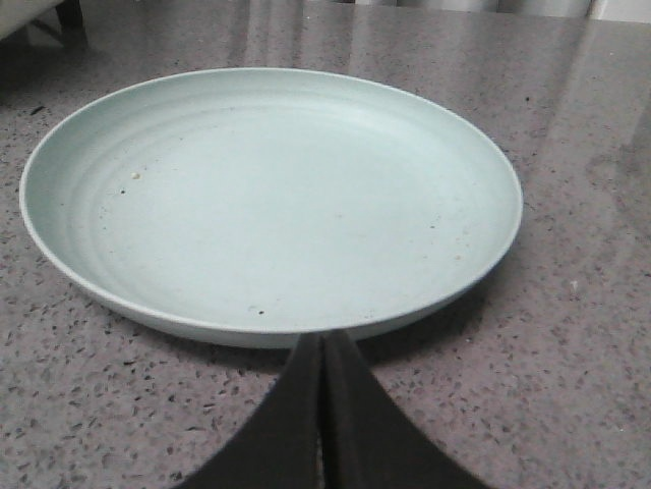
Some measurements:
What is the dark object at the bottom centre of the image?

It appears to be the tapered, dark tip of the gripper, with a line running down its middle.

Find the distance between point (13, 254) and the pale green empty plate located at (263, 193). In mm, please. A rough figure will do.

As the crow flies, point (13, 254) to the pale green empty plate located at (263, 193) is 105 millimeters.

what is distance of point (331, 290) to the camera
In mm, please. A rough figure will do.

Point (331, 290) sits 189 millimeters from the camera.

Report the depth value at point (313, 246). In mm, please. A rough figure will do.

Relative to the camera, point (313, 246) sits at a depth of 209 millimeters.

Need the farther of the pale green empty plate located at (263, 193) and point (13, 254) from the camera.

Of the pair the pale green empty plate located at (263, 193) and point (13, 254), the one farther out is the pale green empty plate located at (263, 193).

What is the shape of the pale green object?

Round, with a shallow raised rim

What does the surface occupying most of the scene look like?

Speckled, granite-like countertop

